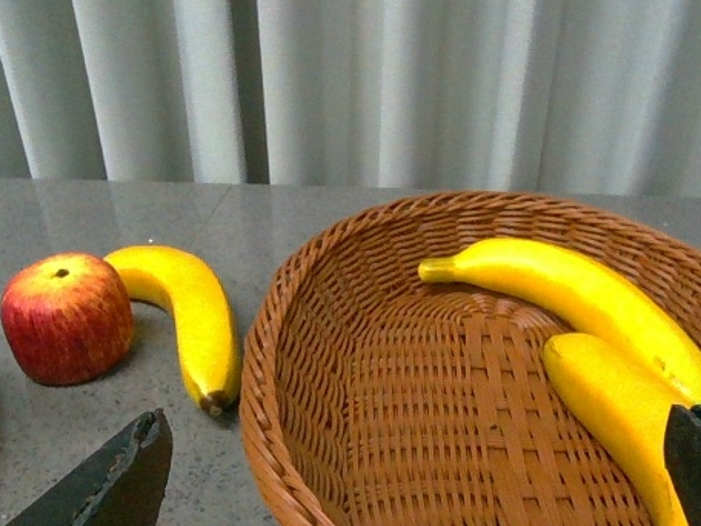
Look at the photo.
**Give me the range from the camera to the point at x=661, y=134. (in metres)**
0.611 m.

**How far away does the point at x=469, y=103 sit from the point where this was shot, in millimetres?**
636 mm.

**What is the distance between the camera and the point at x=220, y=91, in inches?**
23.7 in.

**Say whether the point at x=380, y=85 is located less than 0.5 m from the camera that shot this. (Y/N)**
N.

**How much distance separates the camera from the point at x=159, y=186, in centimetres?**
62.6 cm.

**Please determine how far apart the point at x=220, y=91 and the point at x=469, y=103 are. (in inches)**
9.9 in.

